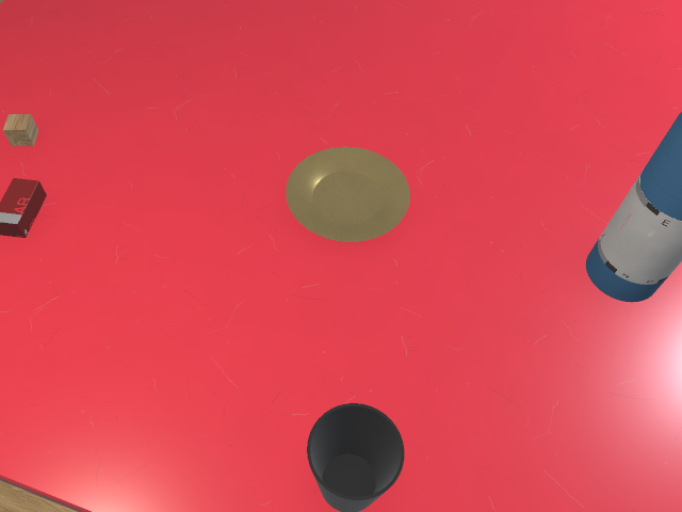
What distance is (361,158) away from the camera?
879 mm

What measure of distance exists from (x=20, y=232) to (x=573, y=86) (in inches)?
32.77

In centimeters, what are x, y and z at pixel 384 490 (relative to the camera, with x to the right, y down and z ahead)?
(3.6, 19.8, 53.6)

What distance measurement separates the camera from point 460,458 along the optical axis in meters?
0.66

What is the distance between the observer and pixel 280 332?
2.397ft

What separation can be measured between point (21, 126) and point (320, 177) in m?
0.42

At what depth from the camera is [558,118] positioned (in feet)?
3.15

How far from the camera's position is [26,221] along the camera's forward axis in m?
0.78

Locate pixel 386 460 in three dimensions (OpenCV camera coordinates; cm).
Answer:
(4.3, 19.4, 60.1)

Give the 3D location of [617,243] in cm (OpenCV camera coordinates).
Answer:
(31.3, -1.4, 72.9)

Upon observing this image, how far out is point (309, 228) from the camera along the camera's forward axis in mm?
801

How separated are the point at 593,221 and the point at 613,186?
0.08 m

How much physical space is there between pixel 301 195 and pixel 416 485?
1.280 feet

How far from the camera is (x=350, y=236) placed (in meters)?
0.80

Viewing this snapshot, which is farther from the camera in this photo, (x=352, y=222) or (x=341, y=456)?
(x=352, y=222)

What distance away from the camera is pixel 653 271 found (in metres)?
0.72

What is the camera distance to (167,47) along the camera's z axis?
1.02 m

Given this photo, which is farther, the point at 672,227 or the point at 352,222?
the point at 352,222

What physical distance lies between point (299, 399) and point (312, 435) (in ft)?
0.41

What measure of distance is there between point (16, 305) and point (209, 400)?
267 mm
